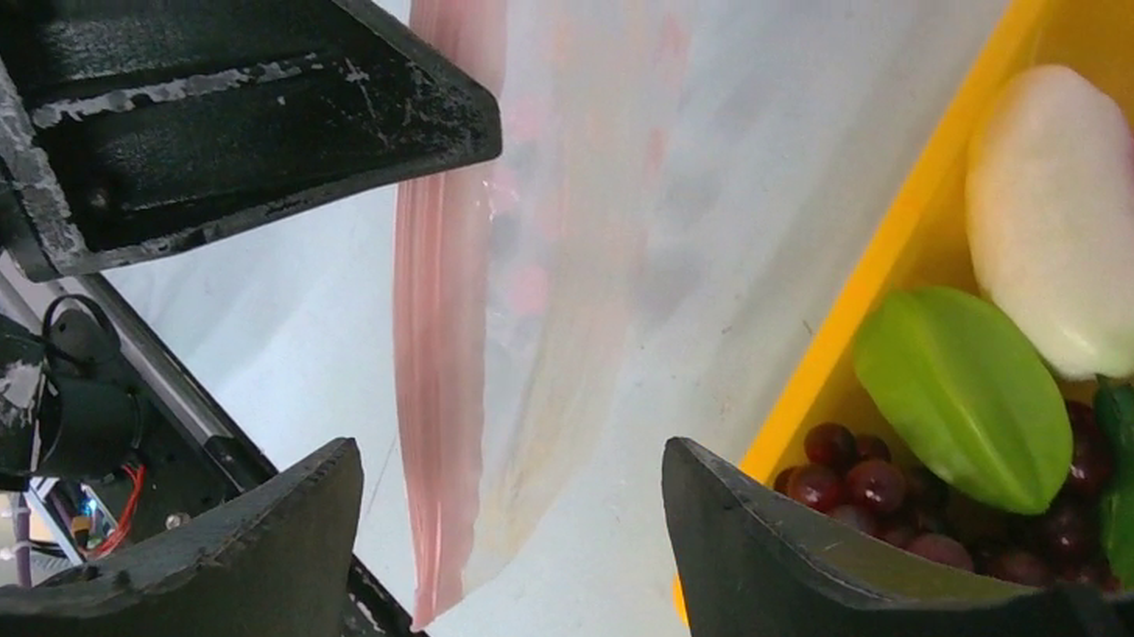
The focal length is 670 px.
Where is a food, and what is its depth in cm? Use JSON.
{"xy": [1064, 232], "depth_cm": 25.0}
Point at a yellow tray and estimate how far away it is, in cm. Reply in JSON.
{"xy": [1102, 38], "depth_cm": 30.5}
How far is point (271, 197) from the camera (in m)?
0.119
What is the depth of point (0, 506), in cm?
45.3
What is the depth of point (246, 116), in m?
0.114
